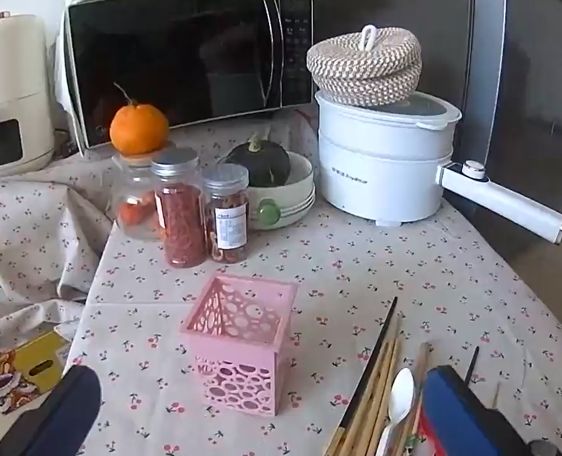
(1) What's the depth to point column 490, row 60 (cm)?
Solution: roughly 56.5 cm
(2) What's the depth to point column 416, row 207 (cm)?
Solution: roughly 57.0 cm
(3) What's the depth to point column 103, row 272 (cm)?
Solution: roughly 47.8 cm
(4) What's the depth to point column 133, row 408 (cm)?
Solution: roughly 30.8 cm
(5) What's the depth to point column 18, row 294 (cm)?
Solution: roughly 56.0 cm
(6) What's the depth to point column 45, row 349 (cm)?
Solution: roughly 60.3 cm
